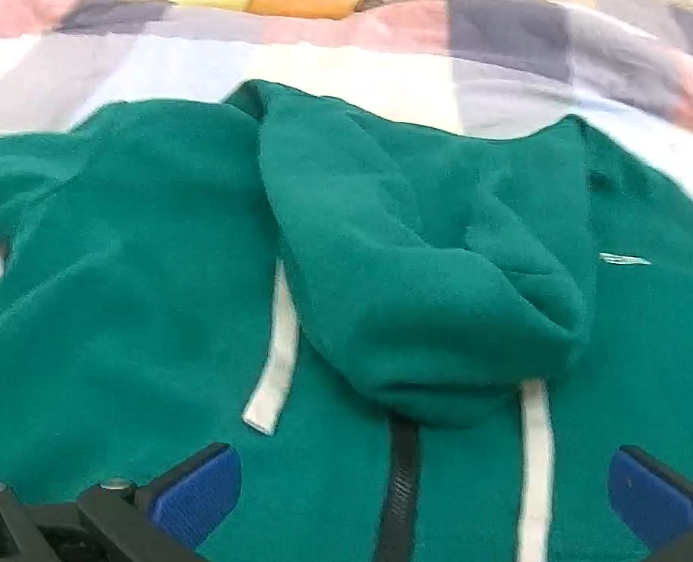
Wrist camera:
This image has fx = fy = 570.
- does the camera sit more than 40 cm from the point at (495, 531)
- no
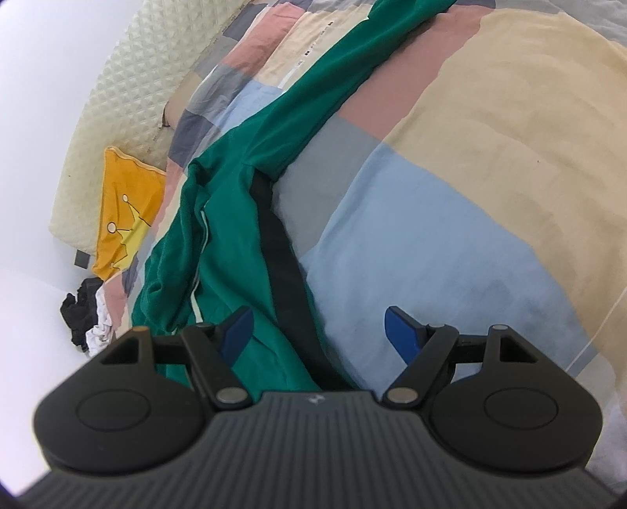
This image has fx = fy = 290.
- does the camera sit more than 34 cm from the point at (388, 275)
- no
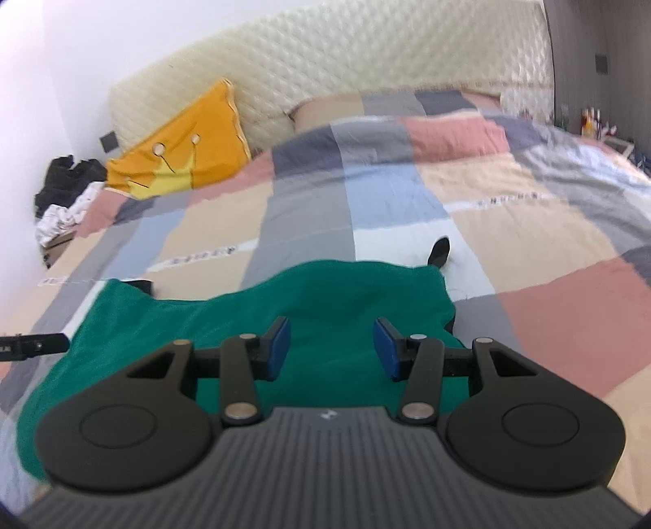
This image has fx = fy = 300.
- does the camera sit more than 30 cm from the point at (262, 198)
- yes
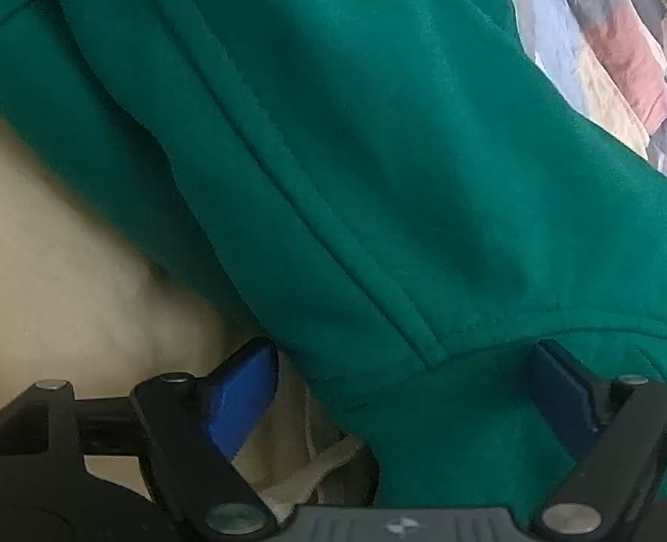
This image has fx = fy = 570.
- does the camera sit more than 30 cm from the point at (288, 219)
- no
